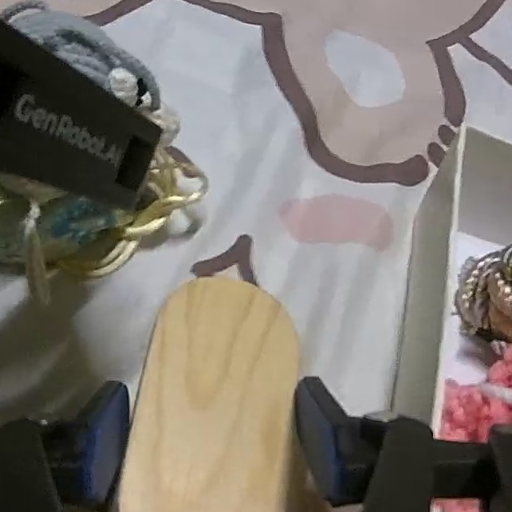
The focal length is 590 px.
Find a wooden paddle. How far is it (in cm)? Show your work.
Pixel: (210, 439)
Opposite edges: (135, 406), (292, 431)
Size in the image = √((292 − 135)² + (431 − 406)²) = 159 px
Physical size ≈ 3.6 cm
Depth = focal length × physical size ÷ size in the image = 590 × 3.6 ÷ 159 = 13.4 cm
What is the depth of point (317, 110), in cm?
26.2
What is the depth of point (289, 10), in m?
0.31
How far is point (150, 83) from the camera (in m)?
0.18
